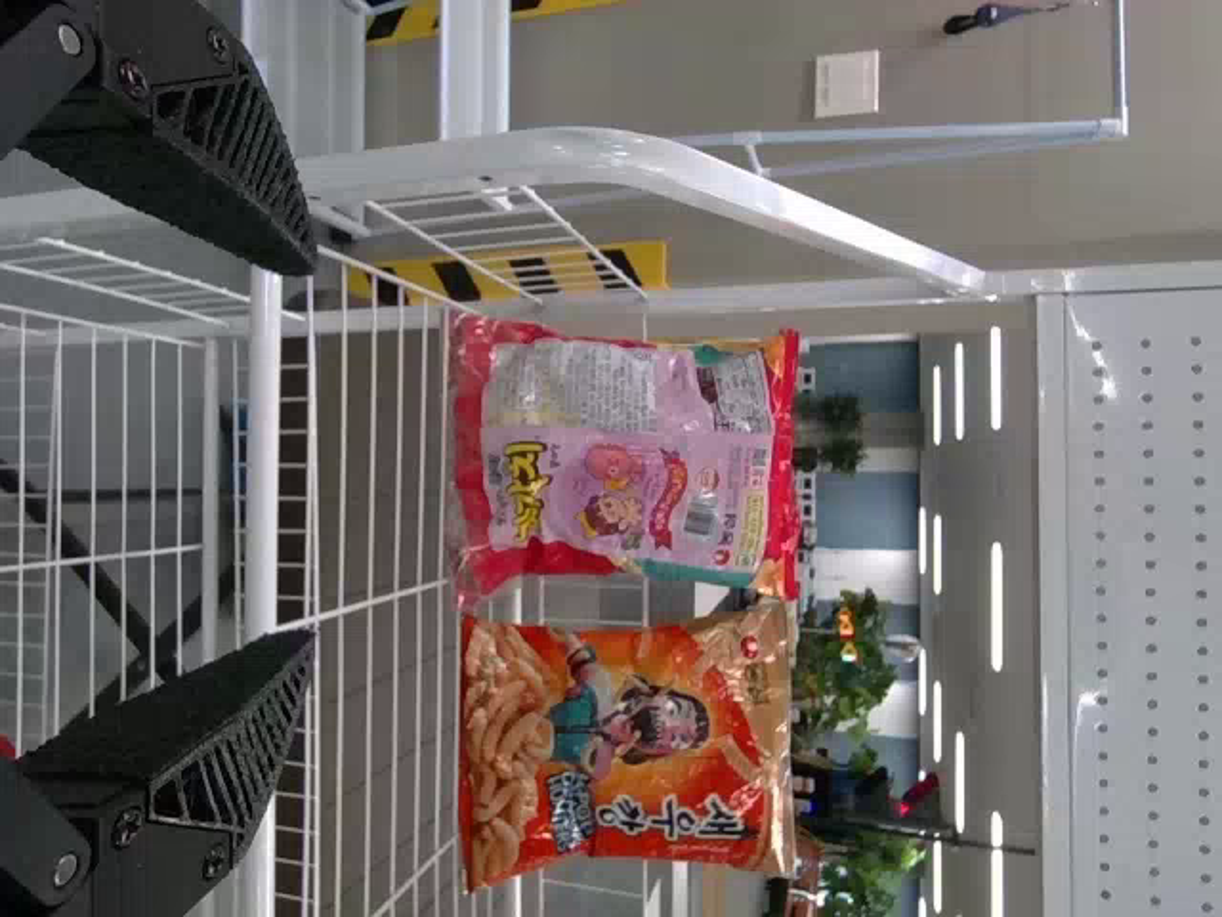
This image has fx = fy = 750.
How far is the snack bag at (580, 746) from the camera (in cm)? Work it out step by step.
Actual span ≈ 20.2 cm
Endpoints: (463, 752), (789, 736)
Span in the image = sqrt((789 - 463)^2 + (752 - 736)^2) = 326 px
Distance from the camera = focal length * actual span / span in the image = 750 * 20.2 / 326 = 46.5 cm
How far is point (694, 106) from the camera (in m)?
1.527
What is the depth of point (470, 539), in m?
0.447
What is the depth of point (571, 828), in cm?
46.4
